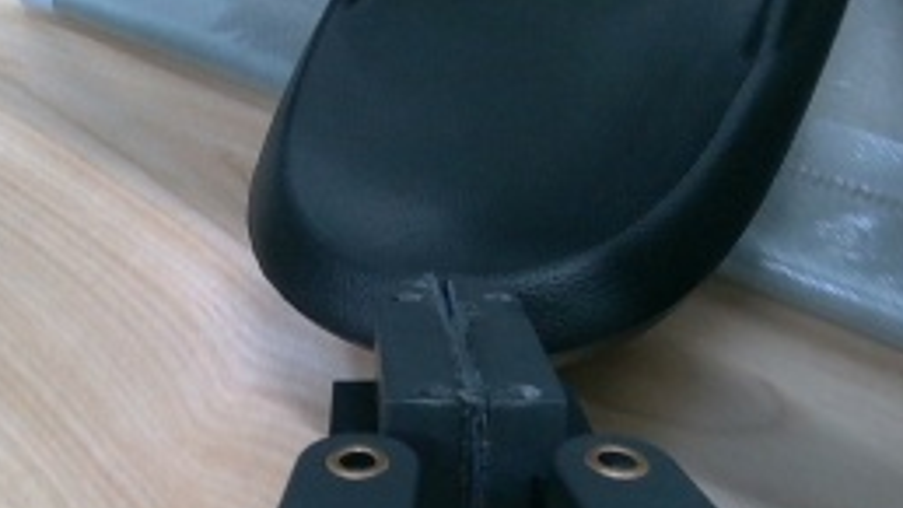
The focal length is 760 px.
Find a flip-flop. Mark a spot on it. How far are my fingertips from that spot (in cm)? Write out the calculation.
Where the fingertips would meet: pixel (440, 345), depth: about 11.2 cm
Flip-flop: pixel (554, 82), depth: about 12.4 cm
Ahead = object depth - fingertip depth = 12.4 - 11.2 = 1.2 cm
Right of the fingertips: about 2.0 cm
Down from the fingertips: about -4.2 cm
Distance = sqrt(ahead^2 + right^2 + down^2) = sqrt(1.2^2 + 2.0^2 + (-4.2)^2) = 4.8 cm
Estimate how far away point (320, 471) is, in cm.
7.0
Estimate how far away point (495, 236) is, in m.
0.10
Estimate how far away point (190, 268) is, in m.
0.18
